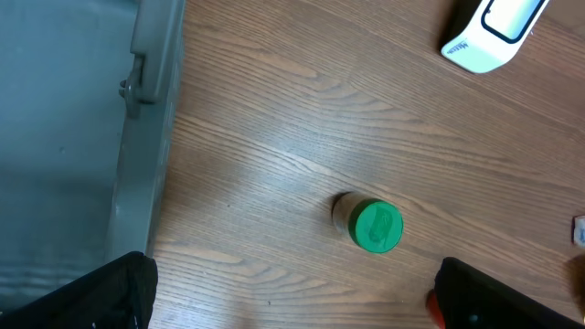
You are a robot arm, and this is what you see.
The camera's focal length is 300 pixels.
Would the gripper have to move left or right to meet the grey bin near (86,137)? left
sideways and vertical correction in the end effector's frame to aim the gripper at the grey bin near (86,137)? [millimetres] left 254 millimetres, down 55 millimetres
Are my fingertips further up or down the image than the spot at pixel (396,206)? down
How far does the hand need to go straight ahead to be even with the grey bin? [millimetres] around 266 millimetres
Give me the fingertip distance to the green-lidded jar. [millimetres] around 281 millimetres
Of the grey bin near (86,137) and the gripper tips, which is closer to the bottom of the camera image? the gripper tips
